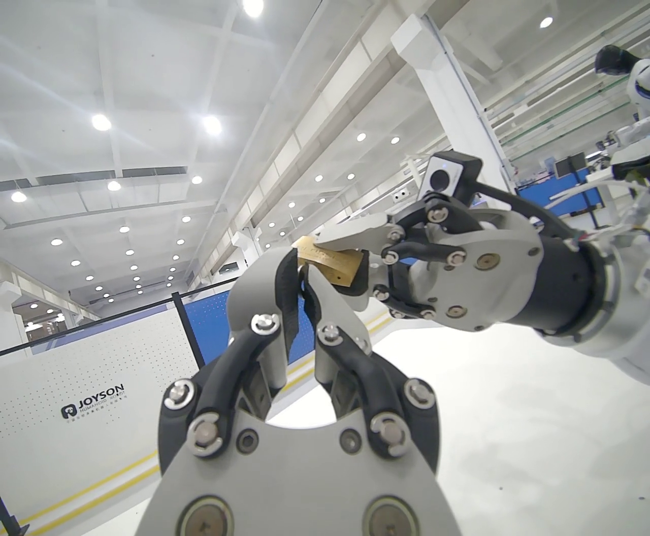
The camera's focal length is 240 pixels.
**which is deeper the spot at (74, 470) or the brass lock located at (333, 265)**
the spot at (74, 470)

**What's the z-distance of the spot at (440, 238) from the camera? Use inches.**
approx. 5.1 in

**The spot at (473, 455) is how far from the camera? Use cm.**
approx. 27.1 cm

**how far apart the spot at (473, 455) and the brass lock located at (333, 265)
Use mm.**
approx. 311 mm

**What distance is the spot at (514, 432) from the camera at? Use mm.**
approx. 276 mm

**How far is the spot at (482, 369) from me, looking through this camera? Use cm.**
approx. 42.5 cm

